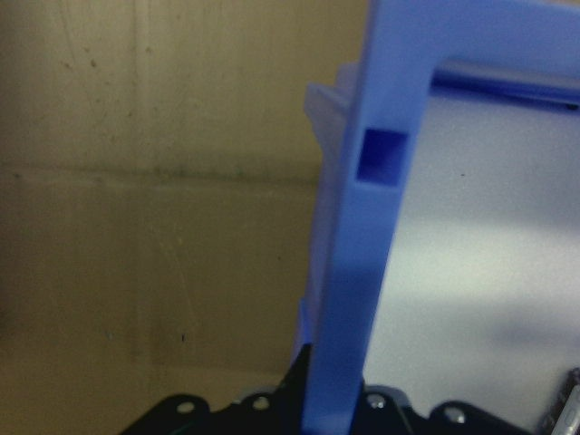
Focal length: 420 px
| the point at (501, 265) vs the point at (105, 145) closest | point at (501, 265) |
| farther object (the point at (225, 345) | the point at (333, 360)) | point at (225, 345) |
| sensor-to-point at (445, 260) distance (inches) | 8.1 |
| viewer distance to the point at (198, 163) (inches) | 12.3 |
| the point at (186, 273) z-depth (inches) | 12.9 |
